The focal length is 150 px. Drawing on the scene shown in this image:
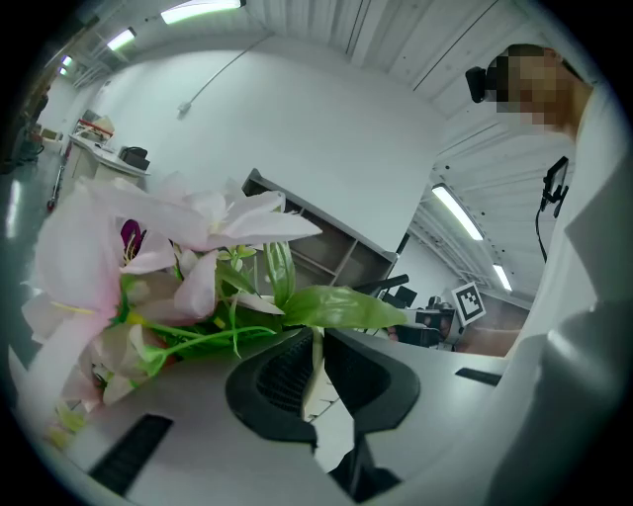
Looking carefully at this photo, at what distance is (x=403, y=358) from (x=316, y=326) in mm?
59

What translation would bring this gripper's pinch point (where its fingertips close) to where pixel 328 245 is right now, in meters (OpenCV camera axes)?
(0.062, -0.101, 0.750)

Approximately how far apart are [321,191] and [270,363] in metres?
0.892

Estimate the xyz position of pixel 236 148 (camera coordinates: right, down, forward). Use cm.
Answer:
(-50.8, -67.1, 76.8)

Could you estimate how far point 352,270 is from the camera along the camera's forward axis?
89.0cm

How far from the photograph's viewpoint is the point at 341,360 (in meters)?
0.081

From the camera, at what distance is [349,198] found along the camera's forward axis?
86.4cm

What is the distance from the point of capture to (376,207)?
2.907 feet

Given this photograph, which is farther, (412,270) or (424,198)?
(412,270)

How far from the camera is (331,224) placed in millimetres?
739

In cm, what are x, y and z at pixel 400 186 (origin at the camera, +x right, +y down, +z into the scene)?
(56.6, -46.1, 88.9)

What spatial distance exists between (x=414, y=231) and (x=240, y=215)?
390.1 centimetres

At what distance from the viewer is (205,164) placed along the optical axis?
75.6cm

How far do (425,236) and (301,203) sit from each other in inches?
145.60

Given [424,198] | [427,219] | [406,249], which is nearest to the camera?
[424,198]

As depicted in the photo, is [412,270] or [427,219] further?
[412,270]

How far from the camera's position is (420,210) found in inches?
97.18

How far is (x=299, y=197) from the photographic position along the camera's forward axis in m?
0.834

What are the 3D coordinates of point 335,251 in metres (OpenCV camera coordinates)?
(0.111, -0.013, 0.867)

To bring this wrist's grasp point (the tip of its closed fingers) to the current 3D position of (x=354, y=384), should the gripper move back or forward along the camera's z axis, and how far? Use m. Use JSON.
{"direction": "back", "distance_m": 0.041}

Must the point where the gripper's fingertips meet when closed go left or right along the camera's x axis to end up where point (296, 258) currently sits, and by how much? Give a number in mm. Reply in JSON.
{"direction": "left", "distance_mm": 124}

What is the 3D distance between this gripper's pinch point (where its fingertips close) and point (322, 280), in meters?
0.775

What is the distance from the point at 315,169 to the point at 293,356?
942 mm

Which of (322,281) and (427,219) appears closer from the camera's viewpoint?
(322,281)

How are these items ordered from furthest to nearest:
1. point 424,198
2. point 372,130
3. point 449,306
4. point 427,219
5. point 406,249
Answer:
1. point 406,249
2. point 427,219
3. point 424,198
4. point 372,130
5. point 449,306

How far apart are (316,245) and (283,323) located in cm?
75.5

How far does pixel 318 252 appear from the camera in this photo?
859 mm
